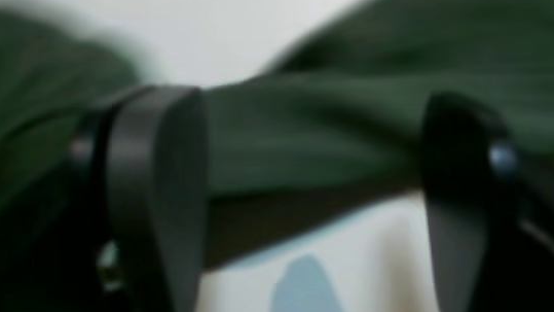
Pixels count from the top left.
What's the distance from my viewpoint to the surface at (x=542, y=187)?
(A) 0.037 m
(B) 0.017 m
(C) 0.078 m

C

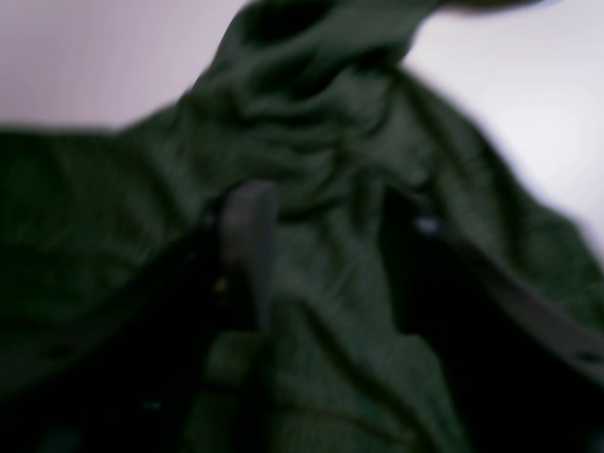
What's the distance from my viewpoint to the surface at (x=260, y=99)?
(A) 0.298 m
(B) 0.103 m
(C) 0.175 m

C

